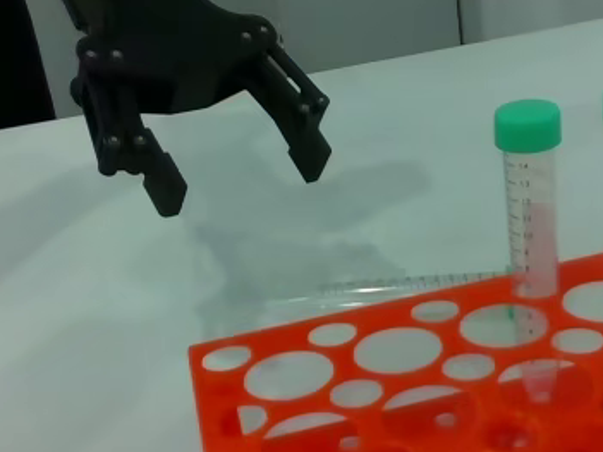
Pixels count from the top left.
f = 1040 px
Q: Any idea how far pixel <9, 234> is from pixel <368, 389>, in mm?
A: 324 mm
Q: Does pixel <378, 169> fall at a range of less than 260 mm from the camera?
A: no
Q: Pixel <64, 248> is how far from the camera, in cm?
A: 57.0 cm
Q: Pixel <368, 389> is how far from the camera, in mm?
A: 332 mm
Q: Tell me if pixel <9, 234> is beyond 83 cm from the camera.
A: no
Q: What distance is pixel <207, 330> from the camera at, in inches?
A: 18.7 in
